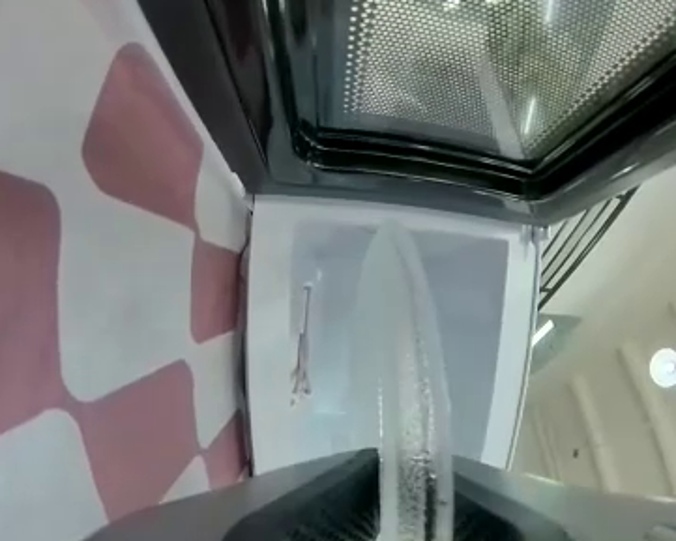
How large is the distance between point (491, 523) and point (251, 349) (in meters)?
0.189

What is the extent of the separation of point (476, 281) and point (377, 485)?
0.624ft

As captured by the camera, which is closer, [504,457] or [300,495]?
[300,495]

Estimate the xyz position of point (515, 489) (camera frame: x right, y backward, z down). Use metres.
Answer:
(0.050, -0.056, 0.063)

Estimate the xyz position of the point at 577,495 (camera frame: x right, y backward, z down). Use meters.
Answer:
(0.064, -0.044, 0.060)

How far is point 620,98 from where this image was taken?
8.2 cm

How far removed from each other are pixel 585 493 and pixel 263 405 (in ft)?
0.683

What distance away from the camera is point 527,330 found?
0.195 meters

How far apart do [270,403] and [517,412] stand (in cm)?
21.1

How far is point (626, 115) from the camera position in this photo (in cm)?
8.3

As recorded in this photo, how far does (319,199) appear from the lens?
0.211 meters

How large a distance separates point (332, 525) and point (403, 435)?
0.039 metres

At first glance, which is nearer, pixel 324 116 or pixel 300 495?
pixel 300 495

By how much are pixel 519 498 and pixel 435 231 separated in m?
0.187

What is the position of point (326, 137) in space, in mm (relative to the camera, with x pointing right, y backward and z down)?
(-8, -161, -76)

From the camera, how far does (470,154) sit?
0.515 feet

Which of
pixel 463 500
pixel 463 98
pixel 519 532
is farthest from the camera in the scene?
pixel 463 98

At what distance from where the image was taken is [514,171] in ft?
0.512

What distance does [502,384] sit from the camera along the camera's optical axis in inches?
7.81

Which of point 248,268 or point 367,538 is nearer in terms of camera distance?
point 367,538

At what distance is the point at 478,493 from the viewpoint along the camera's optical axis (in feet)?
0.193

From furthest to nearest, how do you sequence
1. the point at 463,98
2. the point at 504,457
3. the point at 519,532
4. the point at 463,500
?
the point at 504,457 > the point at 463,98 > the point at 463,500 > the point at 519,532

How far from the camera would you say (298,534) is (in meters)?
0.056
